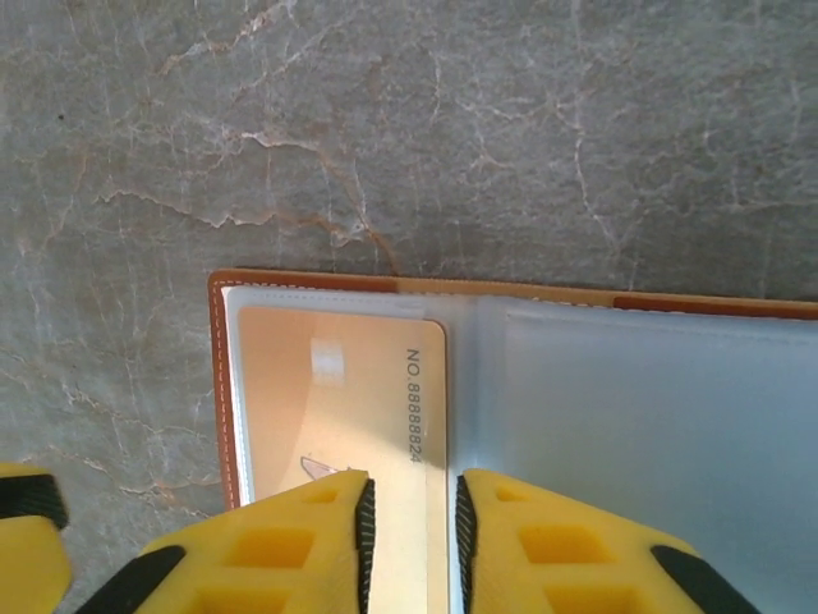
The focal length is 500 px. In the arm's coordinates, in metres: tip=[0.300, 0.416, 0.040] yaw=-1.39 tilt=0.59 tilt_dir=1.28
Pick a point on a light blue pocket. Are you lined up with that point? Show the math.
Light blue pocket: at (639, 409)
Going straight down, the gripper lands at: (439, 468)
Gap right in the picture ≈ 0.035 m
Gap up in the picture ≈ 0.019 m
Picture right, in the arm's axes = (cos(yaw), sin(yaw)) = (cos(-1.39), sin(-1.39)) = (0.180, -0.984)
Picture up, in the arm's axes = (-sin(yaw), cos(yaw)) = (0.984, 0.180)
Move = gap right * picture right + gap up * picture up = 0.035 * (0.180, -0.984) + 0.019 * (0.984, 0.180) = (0.025, -0.031) m
Target = tip + move = (0.300, 0.416) + (0.025, -0.031) = (0.325, 0.385) m
Distance to move = sqrt(0.025^2 + (-0.031)^2) = 0.040 m
Lined up (within 0.02 m)? 0.040 >= 0.02, so no
